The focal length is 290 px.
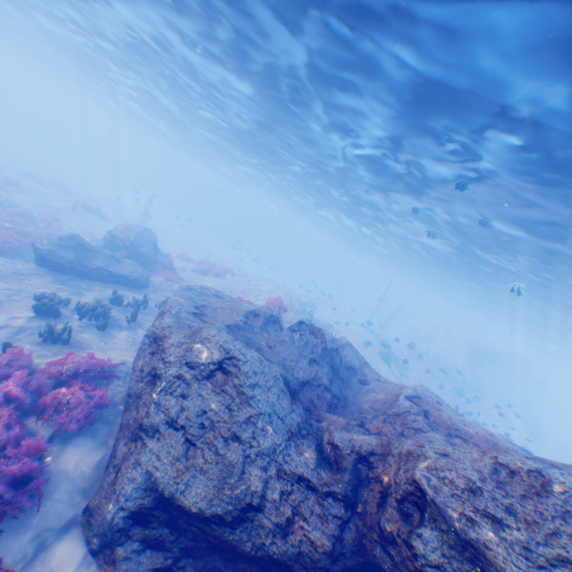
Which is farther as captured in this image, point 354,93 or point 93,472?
point 354,93

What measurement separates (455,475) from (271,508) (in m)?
2.96

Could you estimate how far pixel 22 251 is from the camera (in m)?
14.6

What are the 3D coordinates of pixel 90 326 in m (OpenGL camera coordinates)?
(-7.52, -1.57, -11.02)

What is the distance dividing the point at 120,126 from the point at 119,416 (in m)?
75.3

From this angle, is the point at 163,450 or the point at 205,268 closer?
the point at 163,450

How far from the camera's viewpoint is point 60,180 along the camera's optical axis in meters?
37.0

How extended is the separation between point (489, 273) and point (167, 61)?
28135mm

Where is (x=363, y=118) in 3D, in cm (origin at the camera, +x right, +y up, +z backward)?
(340, 737, -1259)

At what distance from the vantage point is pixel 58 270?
43.6 ft

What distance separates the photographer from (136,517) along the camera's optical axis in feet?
16.2

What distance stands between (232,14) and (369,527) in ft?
51.5

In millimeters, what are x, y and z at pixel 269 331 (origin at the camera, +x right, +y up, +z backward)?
(-540, -1473, -9336)

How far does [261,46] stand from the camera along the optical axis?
1157 cm

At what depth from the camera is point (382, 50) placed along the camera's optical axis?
8750mm

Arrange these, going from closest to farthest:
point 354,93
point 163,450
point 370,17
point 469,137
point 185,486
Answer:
point 185,486 → point 163,450 → point 370,17 → point 469,137 → point 354,93

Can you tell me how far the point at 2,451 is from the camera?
5.26 metres

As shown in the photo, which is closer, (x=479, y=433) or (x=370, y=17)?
(x=479, y=433)

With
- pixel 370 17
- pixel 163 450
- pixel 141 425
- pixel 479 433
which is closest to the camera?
pixel 163 450

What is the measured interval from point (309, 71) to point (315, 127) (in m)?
4.28

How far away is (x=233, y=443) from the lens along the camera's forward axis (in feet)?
17.8

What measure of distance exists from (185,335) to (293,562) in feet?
16.1

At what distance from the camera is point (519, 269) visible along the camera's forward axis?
19.6 metres
